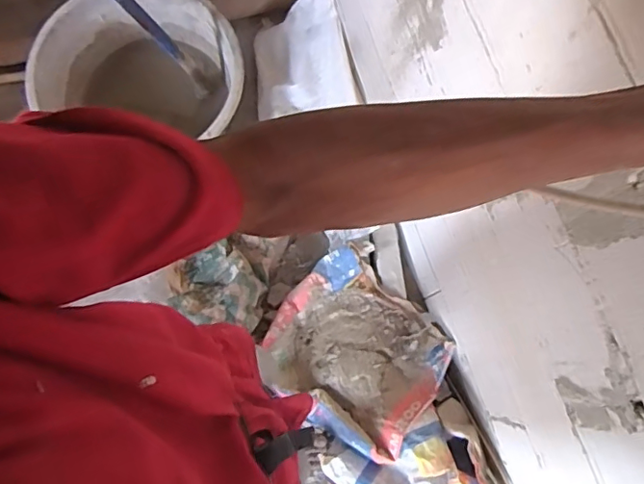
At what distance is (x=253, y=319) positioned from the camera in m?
1.34

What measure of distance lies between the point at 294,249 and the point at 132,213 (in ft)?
4.15

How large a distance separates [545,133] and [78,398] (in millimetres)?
257

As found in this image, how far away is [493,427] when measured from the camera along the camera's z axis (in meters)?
1.22

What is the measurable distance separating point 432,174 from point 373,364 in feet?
3.61

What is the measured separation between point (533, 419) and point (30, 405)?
1.00 m

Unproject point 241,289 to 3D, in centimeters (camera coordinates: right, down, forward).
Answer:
(-19.7, 11.5, 131.3)

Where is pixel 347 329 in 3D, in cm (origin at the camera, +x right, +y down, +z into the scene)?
(6.5, 22.1, 135.8)

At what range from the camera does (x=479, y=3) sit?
696mm

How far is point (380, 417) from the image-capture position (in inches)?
49.28

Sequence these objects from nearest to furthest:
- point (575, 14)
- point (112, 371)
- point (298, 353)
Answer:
point (112, 371) → point (575, 14) → point (298, 353)

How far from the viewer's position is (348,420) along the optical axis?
1.30m

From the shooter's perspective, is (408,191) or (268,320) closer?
(408,191)

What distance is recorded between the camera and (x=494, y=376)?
116.5 cm

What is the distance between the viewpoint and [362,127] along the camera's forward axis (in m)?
0.30

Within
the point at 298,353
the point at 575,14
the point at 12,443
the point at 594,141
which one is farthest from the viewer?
the point at 298,353

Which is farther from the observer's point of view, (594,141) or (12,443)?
(594,141)

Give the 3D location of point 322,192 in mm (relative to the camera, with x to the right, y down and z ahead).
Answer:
(0, -27, 299)

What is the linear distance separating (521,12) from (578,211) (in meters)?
0.23

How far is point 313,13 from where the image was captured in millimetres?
1483

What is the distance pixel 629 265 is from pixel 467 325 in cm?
66.6

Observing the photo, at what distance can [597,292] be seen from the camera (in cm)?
64.1
